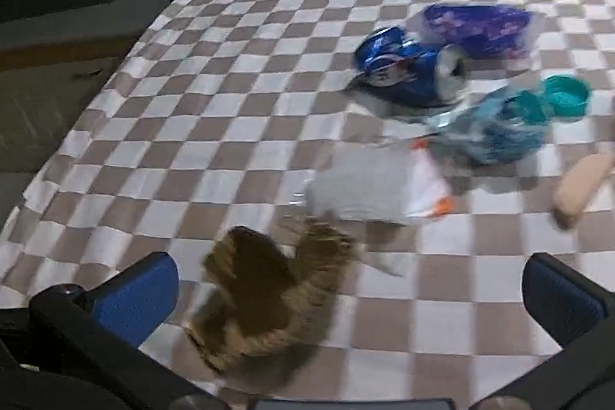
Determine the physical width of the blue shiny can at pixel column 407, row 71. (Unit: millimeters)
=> 62
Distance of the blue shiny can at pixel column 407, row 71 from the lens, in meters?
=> 0.463
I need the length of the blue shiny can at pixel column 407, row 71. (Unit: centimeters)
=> 10.8
